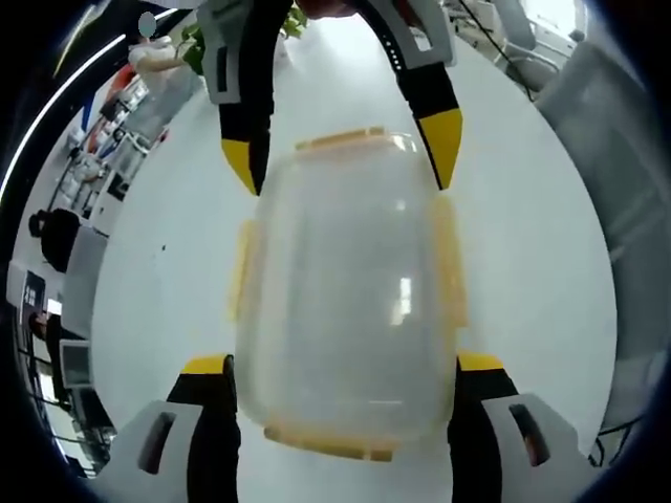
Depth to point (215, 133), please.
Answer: 0.366m.
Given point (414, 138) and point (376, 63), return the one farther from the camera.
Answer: Point (376, 63).
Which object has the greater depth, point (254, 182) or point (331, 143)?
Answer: Point (331, 143).
